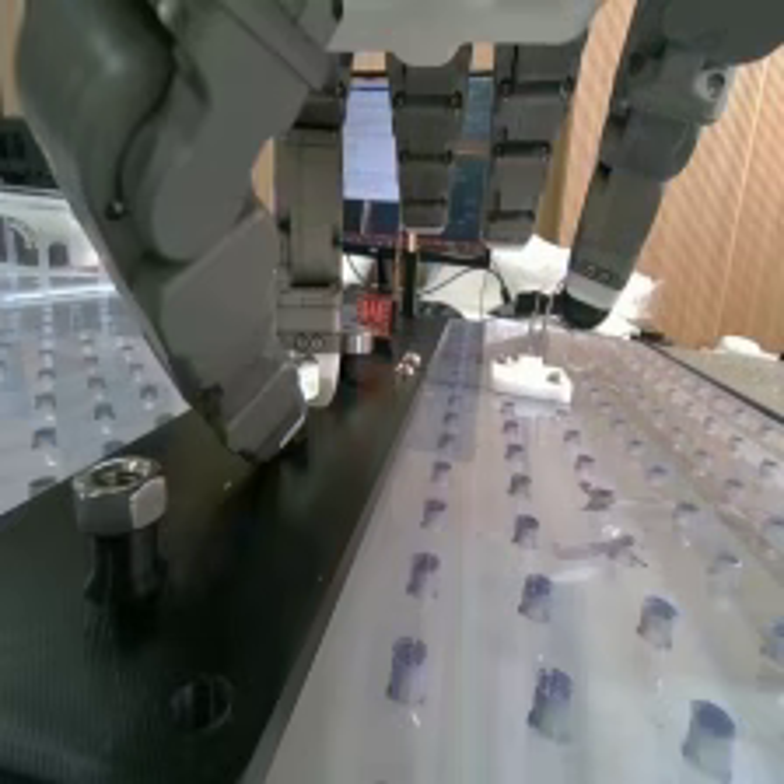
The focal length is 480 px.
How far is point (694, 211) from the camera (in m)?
2.258
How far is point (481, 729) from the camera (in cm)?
7.0
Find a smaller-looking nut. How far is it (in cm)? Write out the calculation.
Location: (117, 495)
Edge pixels: (120, 460), (120, 533)
Span in the image = 533 - 460 = 73 px
Actual span ~ 1.2 cm
Depth = focal length * actual span / span in the image = 480 * 1.2 / 73 = 7.9 cm
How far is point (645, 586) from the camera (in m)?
0.104
